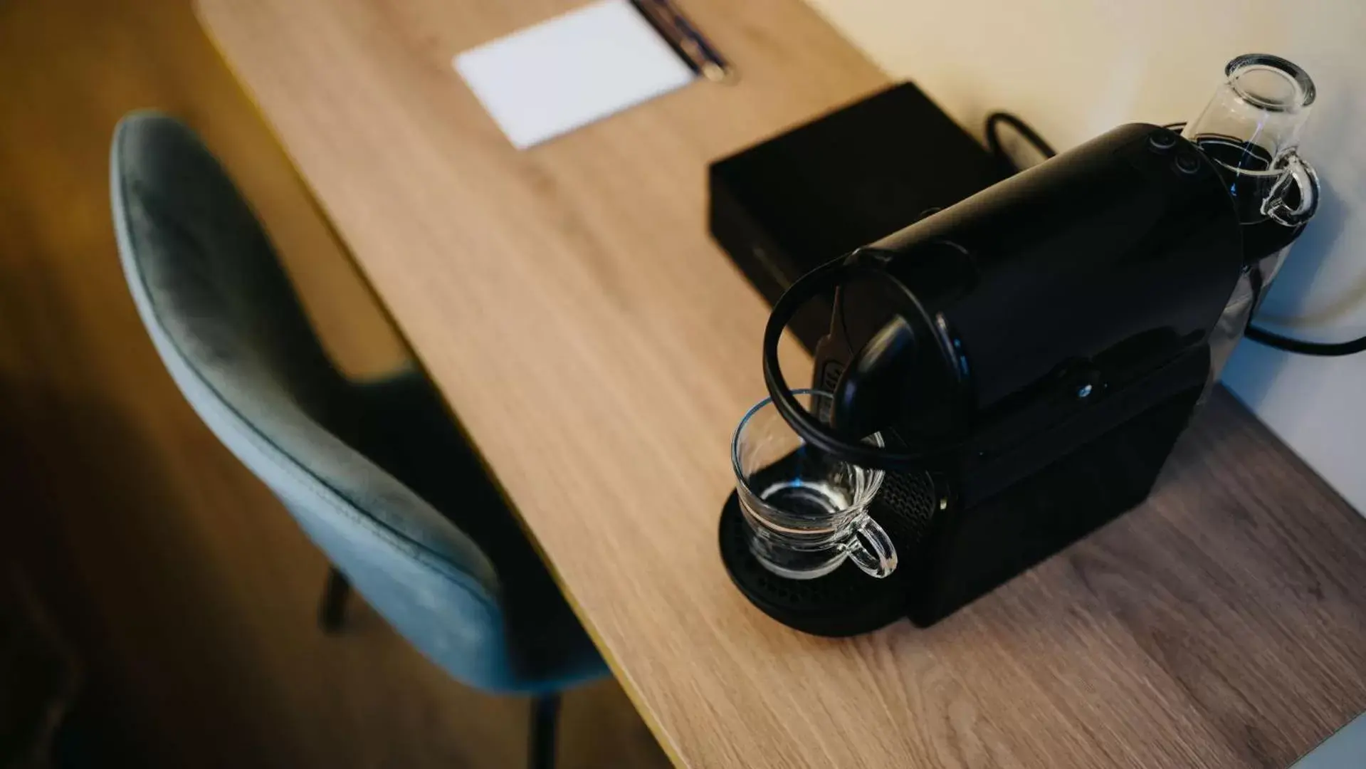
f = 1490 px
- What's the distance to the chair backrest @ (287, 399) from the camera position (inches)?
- 34.8 inches
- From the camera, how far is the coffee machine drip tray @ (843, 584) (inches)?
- 32.9 inches
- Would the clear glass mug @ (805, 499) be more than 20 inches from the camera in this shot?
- Yes
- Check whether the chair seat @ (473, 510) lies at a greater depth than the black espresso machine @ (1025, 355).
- Yes
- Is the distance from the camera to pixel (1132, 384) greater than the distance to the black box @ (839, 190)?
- No
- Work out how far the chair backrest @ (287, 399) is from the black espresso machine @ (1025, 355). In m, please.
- 0.434 metres
